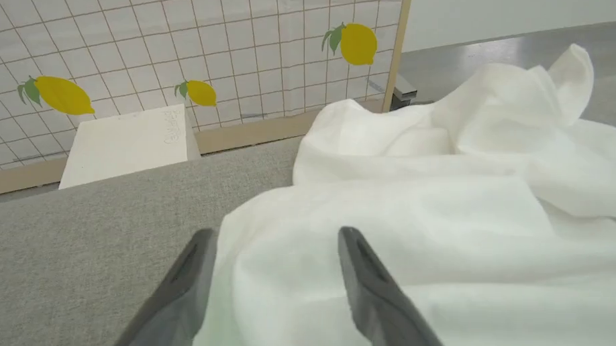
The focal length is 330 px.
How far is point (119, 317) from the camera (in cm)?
14.9
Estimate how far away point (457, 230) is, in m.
0.134
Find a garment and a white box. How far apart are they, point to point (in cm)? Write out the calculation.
Garment: pixel (519, 206), depth ≈ 14.6 cm
White box: pixel (125, 144), depth ≈ 62.1 cm
Difference in the image plane ≈ 40.1 cm
Depth difference = 62.1 - 14.6 = 47.5 cm
Straight-line distance = sqrt(difference in the image plane^2 + depth difference^2) = sqrt(40.1^2 + 47.5^2) = 62.2 cm
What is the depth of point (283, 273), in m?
0.123
